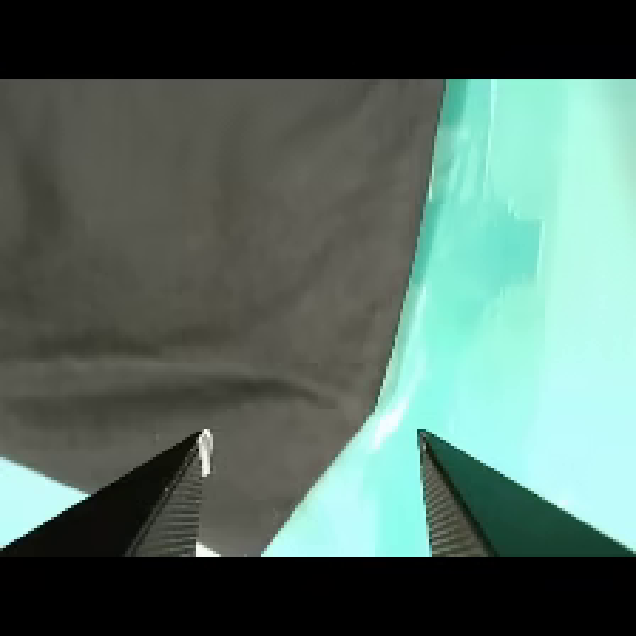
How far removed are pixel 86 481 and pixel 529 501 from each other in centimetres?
23.8

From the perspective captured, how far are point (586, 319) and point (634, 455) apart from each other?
0.217 feet

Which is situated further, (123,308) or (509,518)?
(123,308)

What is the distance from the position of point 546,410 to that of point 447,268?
0.242ft

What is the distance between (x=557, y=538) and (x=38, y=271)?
0.758ft

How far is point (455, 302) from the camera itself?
26.0 centimetres

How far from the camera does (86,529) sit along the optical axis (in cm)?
11.2

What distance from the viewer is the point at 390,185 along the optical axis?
23.8cm

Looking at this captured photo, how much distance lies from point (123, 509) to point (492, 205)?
18.7 cm

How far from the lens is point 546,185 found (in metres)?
0.240

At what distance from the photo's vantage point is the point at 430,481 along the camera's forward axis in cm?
15.0

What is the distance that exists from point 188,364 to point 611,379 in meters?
0.172

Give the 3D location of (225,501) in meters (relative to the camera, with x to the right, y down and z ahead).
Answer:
(-0.023, 0.068, 0.301)

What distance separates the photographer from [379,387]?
271mm

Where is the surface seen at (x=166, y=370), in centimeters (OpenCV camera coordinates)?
(-4.7, 0.7, 28.0)

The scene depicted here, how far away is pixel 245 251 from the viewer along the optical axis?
255 millimetres

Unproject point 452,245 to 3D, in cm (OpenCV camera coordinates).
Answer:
(6.8, -4.2, 25.2)

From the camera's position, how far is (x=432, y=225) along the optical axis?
250mm

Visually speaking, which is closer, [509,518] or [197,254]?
[509,518]

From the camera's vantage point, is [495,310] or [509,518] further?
[495,310]

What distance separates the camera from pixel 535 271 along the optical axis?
0.251 metres
